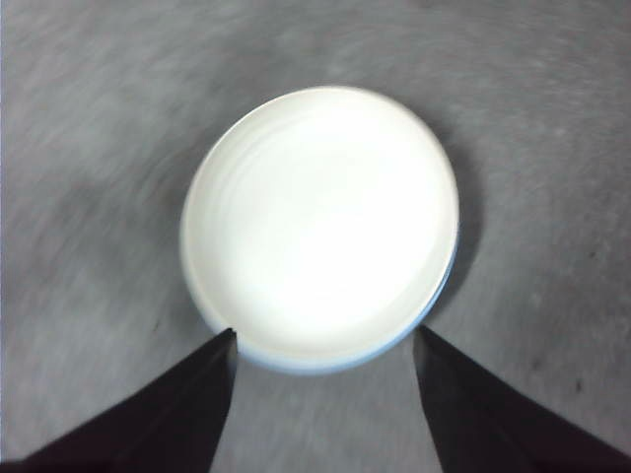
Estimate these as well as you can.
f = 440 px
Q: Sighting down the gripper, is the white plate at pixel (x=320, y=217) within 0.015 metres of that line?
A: nope
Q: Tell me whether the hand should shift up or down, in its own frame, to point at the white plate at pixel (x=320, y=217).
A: down
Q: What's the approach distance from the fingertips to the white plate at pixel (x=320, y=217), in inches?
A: about 8.4 inches
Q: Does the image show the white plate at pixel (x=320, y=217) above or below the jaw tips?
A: above
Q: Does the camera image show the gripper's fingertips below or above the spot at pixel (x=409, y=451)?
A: above
